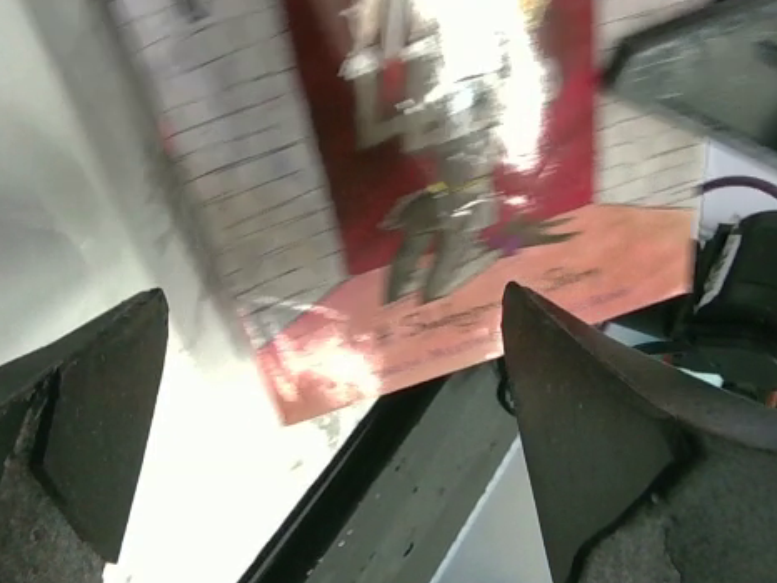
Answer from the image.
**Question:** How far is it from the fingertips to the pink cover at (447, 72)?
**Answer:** Estimated at 5.9 centimeters.

